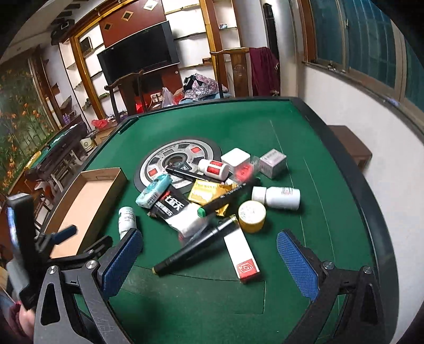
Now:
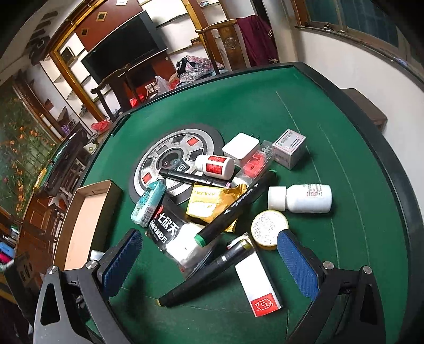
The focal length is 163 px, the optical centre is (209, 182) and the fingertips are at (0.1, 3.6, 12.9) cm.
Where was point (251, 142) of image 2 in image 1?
[243, 155]
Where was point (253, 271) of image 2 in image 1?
[238, 242]
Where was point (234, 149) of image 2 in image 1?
[230, 159]
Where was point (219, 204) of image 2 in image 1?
[215, 194]
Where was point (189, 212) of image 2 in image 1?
[190, 198]
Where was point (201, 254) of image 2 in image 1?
[198, 226]
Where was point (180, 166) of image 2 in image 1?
[183, 167]
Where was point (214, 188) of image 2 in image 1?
[212, 182]
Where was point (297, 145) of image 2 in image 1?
[278, 161]
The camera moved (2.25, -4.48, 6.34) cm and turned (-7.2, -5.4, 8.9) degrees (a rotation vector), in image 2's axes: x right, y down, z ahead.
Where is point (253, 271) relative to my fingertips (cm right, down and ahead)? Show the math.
In image 1: (238, 242)
Lens distortion: too large to triangulate
Depth ≈ 14.3 cm
Right of the camera ≈ 4.4 cm
Down from the camera ≈ 9.0 cm
Offset = (right, down, depth) - fingertips = (4.4, 9.0, 14.3) - (0.1, 3.6, 12.9) = (4.3, 5.4, 1.4) cm
Would the fingertips close on that exact spot? no
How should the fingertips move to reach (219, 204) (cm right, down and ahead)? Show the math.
In image 1: (215, 194)
Lens distortion: small
With the camera's turn undone = (215, 194) rotated by (7.2, 5.4, -8.9) degrees = (231, 171)
Shift in y = 171 - 204 = -33 px
Pixels from centre = 171 - 182 = -11 px
Depth = (focal length × move down - pixels from centre × move ahead) / shift = (163 × (-4.48) - (-11) × 6.34) / (-33) = (-730.24 - (-69.74)) / (-33) = -660.5 / (-33) = 20.0 cm
Right of the camera = (x - centre x) × depth / focal length = (219 - 209) × 20.0 / 163 = 1.2 cm
Down from the camera = (y - centre y) × depth / focal length = (204 - 182) × 20.0 / 163 = 2.7 cm
Offset = (right, down, depth) - fingertips = (1.2, 2.7, 20.0) - (0.1, 3.6, 12.9) = (1.1, -0.9, 7.1) cm
Would the fingertips close on that exact spot? no
